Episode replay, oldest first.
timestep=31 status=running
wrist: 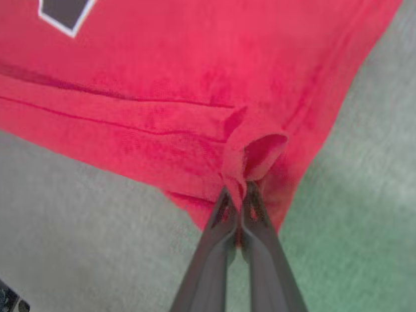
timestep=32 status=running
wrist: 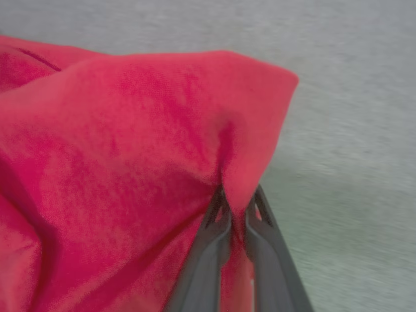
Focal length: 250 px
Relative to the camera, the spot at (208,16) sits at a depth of 18.8 centimeters.
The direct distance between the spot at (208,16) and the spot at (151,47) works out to 5.2 centimeters.
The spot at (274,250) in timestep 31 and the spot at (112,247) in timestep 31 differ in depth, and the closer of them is the spot at (274,250) in timestep 31.
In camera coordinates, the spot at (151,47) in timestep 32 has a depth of 18.0 centimeters.
